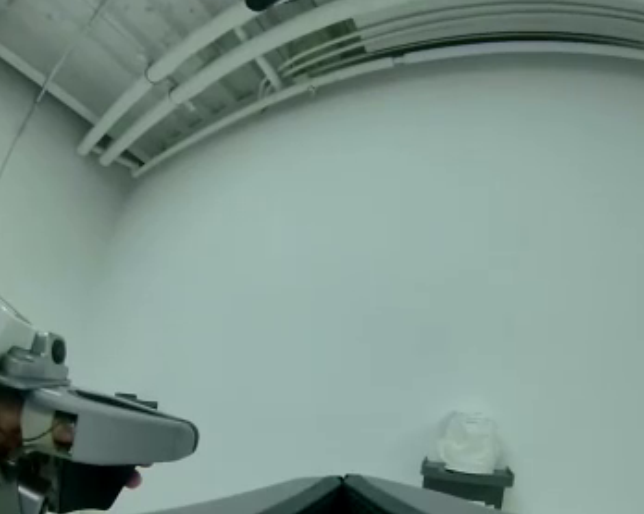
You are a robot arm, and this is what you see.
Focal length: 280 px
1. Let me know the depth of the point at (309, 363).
about 66.4 cm
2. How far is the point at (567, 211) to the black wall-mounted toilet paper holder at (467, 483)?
about 68.9 cm
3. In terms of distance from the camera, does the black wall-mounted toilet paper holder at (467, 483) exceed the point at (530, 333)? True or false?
false
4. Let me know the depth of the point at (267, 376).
about 69.9 cm
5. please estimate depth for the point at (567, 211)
about 58.8 cm
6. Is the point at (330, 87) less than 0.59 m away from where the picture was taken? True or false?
false
